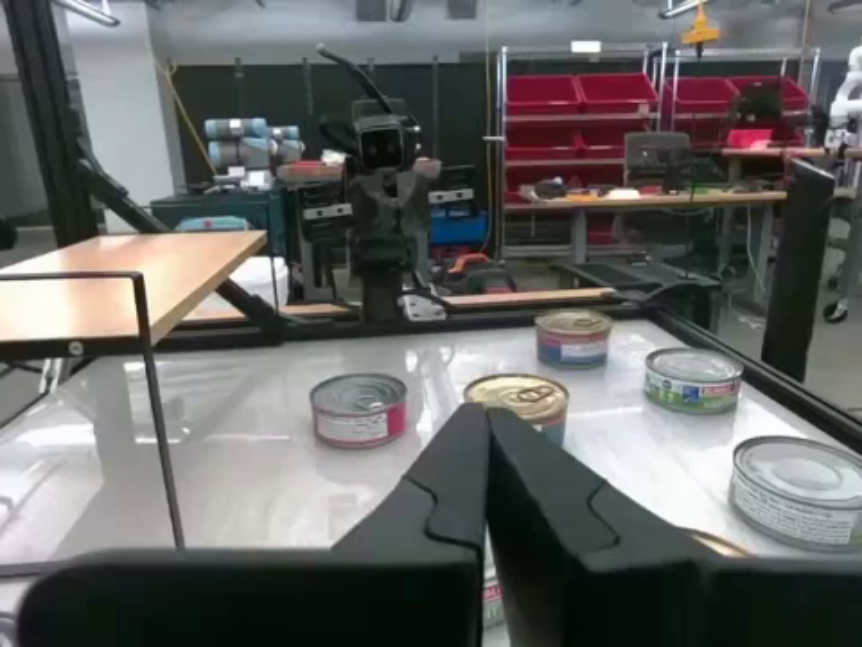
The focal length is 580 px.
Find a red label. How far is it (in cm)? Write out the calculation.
Pixel: (358, 410)
Edges: (311, 410), (406, 410)
Apparent span = 406 - 311 = 95 px
Real span ≈ 8.0 cm
Depth = focal length * real span / apparent span = 580 * 8.0 / 95 = 48.8 cm
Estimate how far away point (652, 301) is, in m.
0.792
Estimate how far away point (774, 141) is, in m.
4.001
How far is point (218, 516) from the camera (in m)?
0.404
